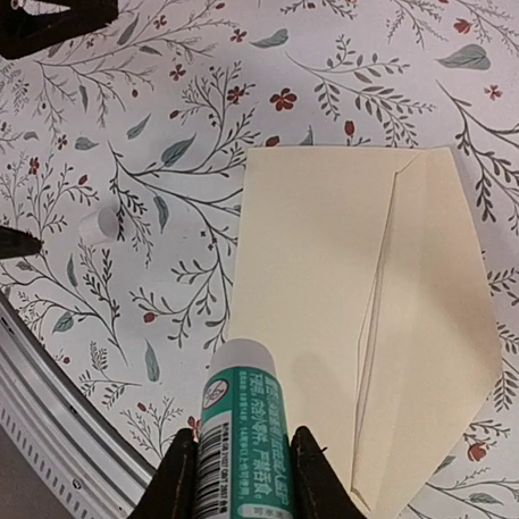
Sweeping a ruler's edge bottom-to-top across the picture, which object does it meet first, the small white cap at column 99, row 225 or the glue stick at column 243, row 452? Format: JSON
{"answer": "the glue stick"}

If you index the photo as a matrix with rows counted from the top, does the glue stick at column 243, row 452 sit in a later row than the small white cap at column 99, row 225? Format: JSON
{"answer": "yes"}

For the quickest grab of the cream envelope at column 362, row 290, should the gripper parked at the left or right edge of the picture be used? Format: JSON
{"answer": "right"}

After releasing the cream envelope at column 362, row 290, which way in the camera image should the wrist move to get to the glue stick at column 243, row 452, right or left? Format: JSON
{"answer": "left"}

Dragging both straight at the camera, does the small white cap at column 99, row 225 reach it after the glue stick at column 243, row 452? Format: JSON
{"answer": "yes"}

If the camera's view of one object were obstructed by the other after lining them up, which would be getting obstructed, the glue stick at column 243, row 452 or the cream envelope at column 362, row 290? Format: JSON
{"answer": "the cream envelope"}

